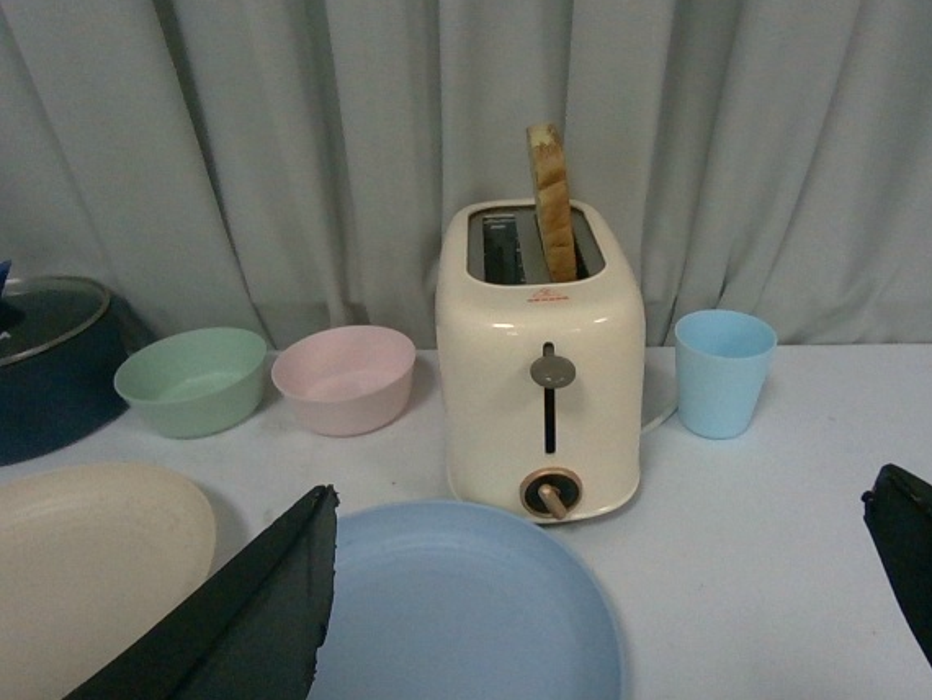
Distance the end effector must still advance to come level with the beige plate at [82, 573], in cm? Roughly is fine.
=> 20
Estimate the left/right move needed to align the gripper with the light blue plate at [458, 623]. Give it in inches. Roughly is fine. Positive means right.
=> -2
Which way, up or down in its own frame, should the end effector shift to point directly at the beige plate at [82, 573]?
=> down
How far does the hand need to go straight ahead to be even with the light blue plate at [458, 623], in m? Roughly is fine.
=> 0.17
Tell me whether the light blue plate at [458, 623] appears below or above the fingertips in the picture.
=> below
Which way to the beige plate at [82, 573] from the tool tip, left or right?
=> left
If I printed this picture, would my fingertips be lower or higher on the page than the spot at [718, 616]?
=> higher
